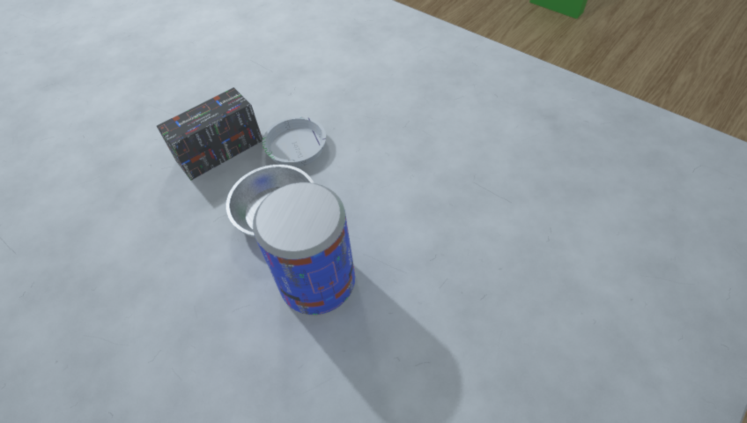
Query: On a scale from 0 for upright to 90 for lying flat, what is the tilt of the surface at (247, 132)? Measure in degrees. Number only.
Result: 0
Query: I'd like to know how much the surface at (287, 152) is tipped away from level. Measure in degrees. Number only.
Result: 0
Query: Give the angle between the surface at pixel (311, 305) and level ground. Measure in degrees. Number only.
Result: 90
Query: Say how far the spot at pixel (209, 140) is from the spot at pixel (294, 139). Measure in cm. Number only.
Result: 10
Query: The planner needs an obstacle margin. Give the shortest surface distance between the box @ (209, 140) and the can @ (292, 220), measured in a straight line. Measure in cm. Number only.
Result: 16
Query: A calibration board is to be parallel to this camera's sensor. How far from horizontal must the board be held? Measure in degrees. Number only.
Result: 36
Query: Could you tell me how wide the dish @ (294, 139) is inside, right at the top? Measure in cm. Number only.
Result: 7
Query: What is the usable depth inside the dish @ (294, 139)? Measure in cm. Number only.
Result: 1
